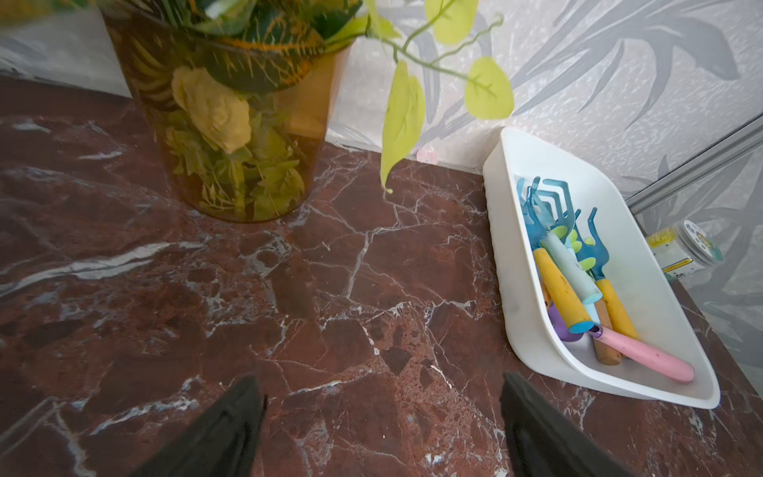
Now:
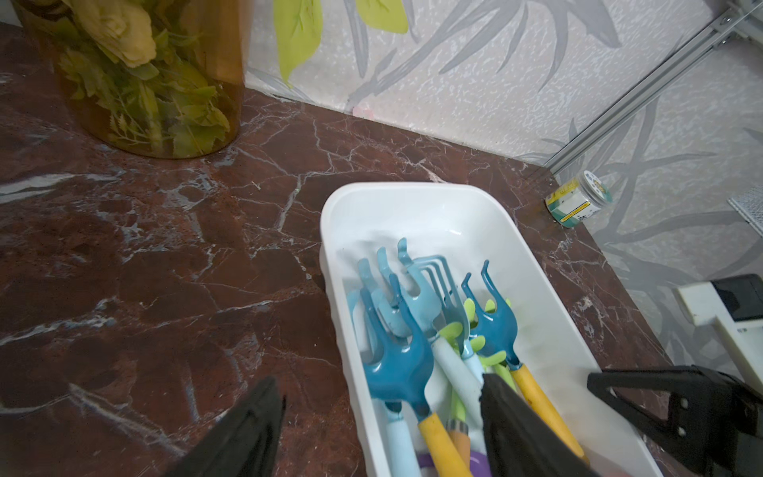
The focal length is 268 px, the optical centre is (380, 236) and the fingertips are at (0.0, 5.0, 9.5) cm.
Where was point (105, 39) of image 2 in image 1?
[210, 132]
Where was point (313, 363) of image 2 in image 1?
[382, 459]
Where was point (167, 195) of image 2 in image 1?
[247, 261]
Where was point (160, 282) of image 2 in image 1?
[238, 359]
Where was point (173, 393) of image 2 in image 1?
out of view
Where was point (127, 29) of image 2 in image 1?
[228, 118]
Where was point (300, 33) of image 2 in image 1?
[403, 133]
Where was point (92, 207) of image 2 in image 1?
[182, 277]
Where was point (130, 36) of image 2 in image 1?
[231, 123]
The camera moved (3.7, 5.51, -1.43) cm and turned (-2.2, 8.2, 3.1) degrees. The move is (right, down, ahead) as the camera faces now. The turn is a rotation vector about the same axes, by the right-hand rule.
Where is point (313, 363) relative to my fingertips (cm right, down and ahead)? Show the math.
Match in image 1: (382, 459)
Lens distortion: small
With the camera's turn undone = (382, 459) rotated by (2.2, -8.2, -3.1) degrees = (356, 444)
Shift in y = 444 - 363 = 81 px
Pixels from centre = 444 - 236 = 208 px
Depth = (focal length * move down - pixels from centre * move ahead) / shift = (268 * 5.51 - 208 * (-1.43)) / 81 = (1476.68 - (-297.44)) / 81 = 1774.12 / 81 = 21.9 cm
Right of the camera: about -5.5 cm
Down from the camera: about 9.7 cm
From the fingertips = (right, down, depth) - fingertips = (-5.5, 9.7, 21.9) - (0.0, 5.0, 9.5) = (-5.5, 4.7, 12.4) cm
If I closed now, would that point be between the fingertips? no
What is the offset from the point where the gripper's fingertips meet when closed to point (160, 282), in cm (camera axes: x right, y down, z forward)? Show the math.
Match in image 1: (238, 359)
Lens distortion: small
With the camera's turn undone = (238, 359) rotated by (2.2, -8.2, -3.1) degrees = (195, 366)
Shift in y = 366 - 282 = 84 px
Pixels from centre = 366 - 236 = 130 px
Depth = (focal length * move down - pixels from centre * move ahead) / shift = (268 * 5.51 - 130 * (-1.43)) / 84 = (1476.68 - (-185.9)) / 84 = 1662.58 / 84 = 19.8 cm
Right of the camera: about -16.3 cm
Down from the camera: about 3.2 cm
From the fingertips = (right, down, depth) - fingertips = (-16.3, 3.2, 19.8) - (0.0, 5.0, 9.5) = (-16.3, -1.8, 10.3) cm
If I closed now, would that point be between the fingertips? no
